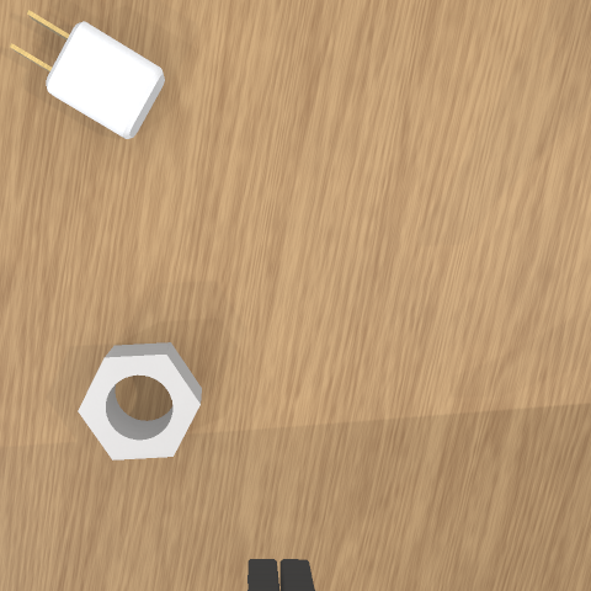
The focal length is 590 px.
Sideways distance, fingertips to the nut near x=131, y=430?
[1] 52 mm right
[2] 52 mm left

2

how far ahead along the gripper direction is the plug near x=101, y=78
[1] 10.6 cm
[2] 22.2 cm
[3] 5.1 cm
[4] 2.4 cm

3

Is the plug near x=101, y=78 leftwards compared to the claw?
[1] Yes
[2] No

1

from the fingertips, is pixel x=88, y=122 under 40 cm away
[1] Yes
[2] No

1

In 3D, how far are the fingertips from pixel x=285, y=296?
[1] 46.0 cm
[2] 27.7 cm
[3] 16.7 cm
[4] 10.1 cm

4

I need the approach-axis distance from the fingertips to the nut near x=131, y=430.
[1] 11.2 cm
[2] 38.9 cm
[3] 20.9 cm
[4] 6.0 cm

4

